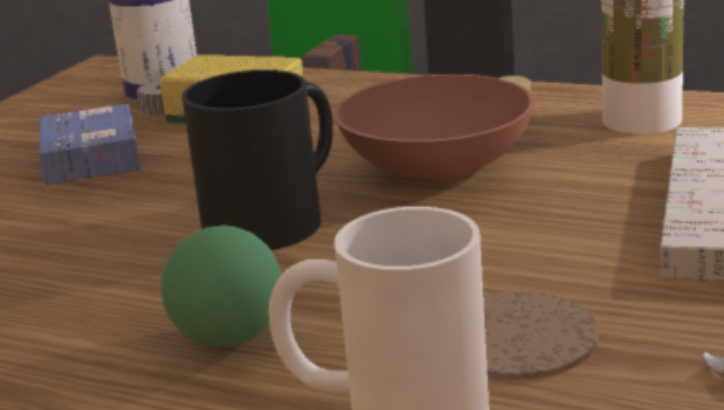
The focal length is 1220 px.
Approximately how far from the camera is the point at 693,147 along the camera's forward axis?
826 millimetres

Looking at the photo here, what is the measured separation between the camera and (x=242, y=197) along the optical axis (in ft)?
2.52

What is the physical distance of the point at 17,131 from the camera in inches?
41.05

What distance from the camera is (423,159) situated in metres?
0.82

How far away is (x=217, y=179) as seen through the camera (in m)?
0.77

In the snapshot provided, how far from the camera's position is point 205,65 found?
1037 millimetres

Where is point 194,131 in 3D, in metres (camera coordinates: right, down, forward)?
(-0.106, -0.046, 0.765)

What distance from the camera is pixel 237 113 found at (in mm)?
744

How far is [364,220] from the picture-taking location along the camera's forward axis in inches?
22.43

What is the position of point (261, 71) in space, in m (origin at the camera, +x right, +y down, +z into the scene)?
(-0.067, -0.089, 0.813)

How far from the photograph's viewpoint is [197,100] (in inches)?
31.46
